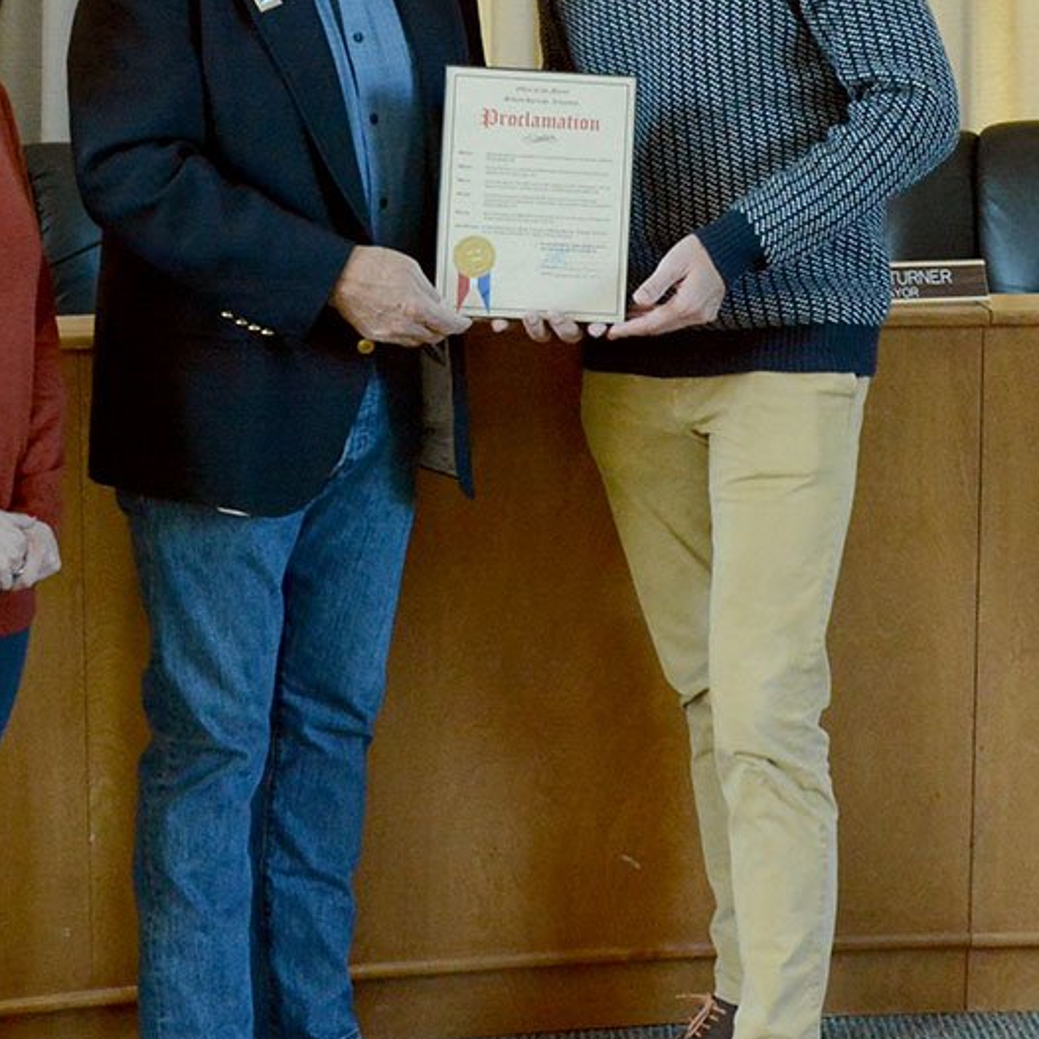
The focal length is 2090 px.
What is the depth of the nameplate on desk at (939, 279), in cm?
279.5
